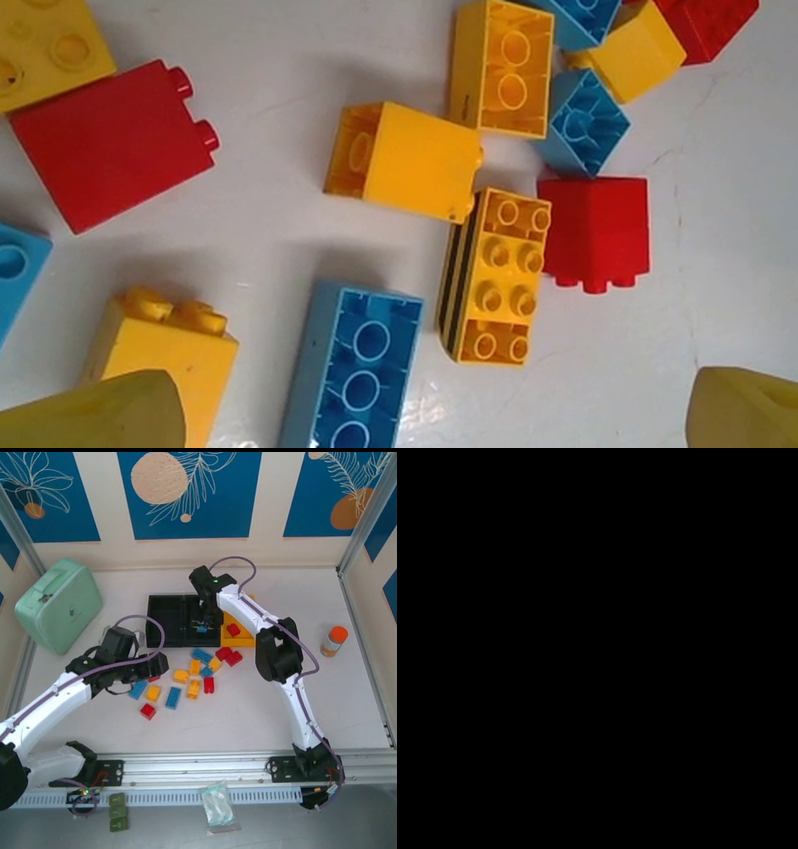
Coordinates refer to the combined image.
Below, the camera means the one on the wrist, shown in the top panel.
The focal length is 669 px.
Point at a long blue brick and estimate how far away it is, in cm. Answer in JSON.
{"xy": [355, 386], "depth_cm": 21.7}
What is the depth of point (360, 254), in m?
0.236
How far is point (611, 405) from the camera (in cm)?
30.0
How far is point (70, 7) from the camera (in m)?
0.156
